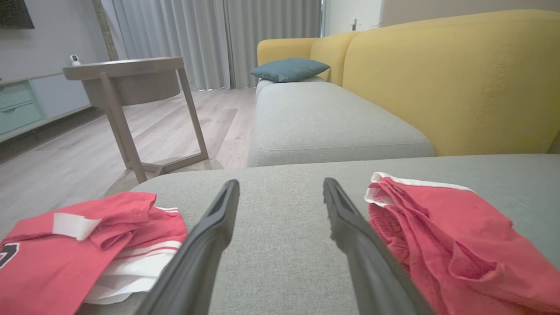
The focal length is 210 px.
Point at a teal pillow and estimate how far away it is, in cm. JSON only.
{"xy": [289, 68], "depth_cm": 160.8}
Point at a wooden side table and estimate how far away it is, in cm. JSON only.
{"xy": [127, 82], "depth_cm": 78.1}
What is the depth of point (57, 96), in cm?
175.4
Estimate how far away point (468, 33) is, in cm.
55.7
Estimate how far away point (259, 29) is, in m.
3.250
